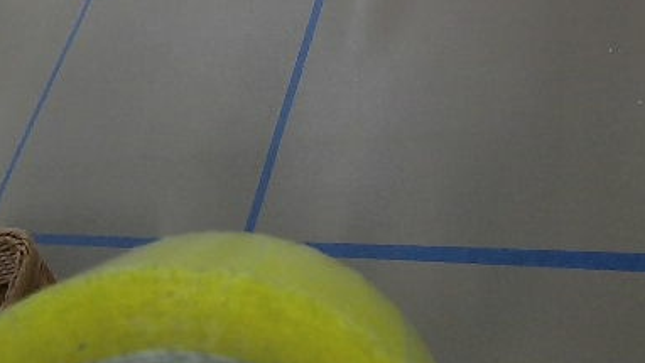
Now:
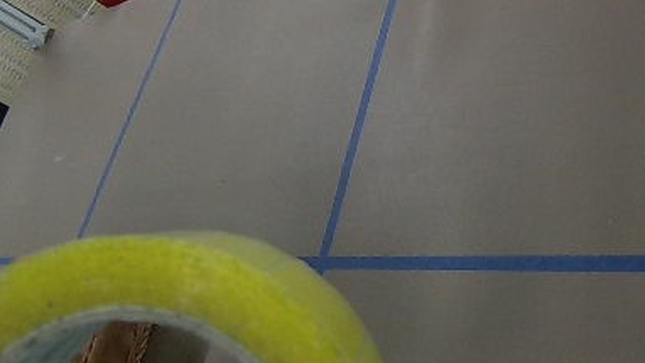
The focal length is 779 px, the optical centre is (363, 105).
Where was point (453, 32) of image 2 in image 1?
[388, 11]
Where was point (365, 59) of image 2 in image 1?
[297, 35]
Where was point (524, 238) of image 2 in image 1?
[451, 228]
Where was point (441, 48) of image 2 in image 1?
[376, 26]
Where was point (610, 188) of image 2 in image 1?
[540, 179]
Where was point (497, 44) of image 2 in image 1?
[433, 25]
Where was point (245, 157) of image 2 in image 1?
[169, 133]
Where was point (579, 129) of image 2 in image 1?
[512, 117]
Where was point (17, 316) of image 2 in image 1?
moved
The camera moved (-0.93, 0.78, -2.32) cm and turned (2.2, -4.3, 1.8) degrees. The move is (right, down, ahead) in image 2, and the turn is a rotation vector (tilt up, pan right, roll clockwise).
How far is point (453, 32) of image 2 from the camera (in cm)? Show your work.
Same point in image 1: (388, 11)
Lens distortion: small
Without the rotation = (388, 11) rotated by (-2.2, 4.3, -1.8) degrees = (444, 39)
Shift in x = 444 - 453 = -9 px, too small to triangulate
Depth by eye ~ 64.3 cm
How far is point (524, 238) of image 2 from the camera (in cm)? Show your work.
Same point in image 1: (451, 228)
Lens distortion: small
Without the rotation = (451, 228) rotated by (-2.2, 4.3, -1.8) degrees = (516, 257)
Shift in y = 257 - 238 = 19 px
Pixels from centre = 257 - 105 = 152 px
Depth = (focal length * move down - pixels from centre * move ahead) / shift = (779 * 0.78 - 152 * (-2.32)) / 19 = (607.62 - (-352.64)) / 19 = 960.26 / 19 = 50.5 cm
